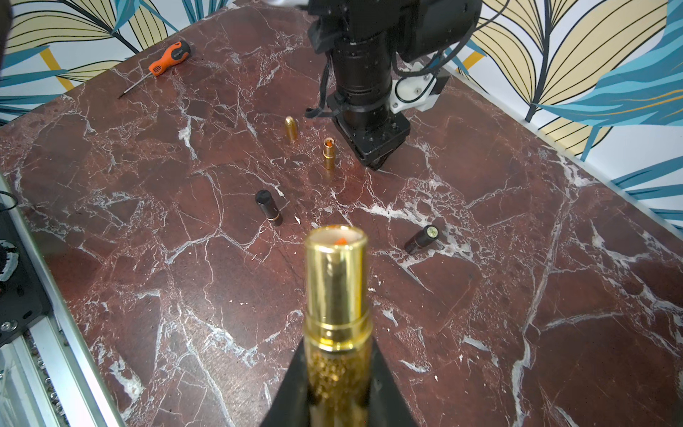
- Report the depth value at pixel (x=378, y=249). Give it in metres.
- Depth: 0.353 metres.
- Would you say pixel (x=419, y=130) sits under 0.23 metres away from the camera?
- No
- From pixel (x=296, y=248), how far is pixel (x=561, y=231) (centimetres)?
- About 40.6 centimetres, straight-line.
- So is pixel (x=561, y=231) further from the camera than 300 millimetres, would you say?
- Yes
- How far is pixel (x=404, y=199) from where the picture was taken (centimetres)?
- Somewhere near 38.1 centimetres.
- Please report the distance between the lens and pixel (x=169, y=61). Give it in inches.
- 17.9 inches or so.
